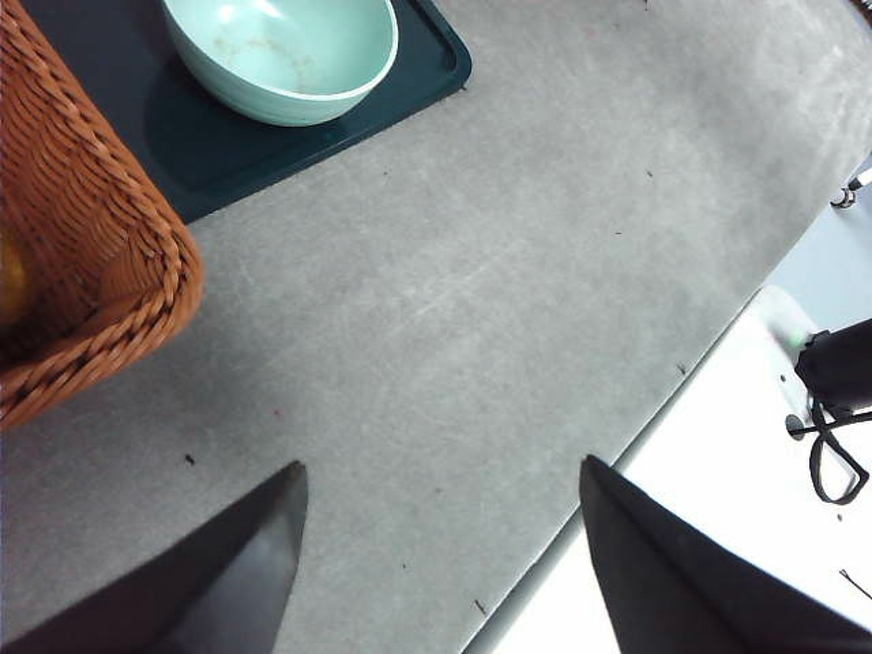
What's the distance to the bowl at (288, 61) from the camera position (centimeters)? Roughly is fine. 37
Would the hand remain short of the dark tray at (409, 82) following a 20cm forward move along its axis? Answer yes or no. Yes.
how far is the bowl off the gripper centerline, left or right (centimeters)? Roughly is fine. 10 left
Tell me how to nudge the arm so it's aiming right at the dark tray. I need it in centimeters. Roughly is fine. 3 left, 8 up
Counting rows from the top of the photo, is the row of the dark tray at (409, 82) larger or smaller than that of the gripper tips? Smaller.
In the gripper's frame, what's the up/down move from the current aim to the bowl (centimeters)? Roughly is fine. 9 up
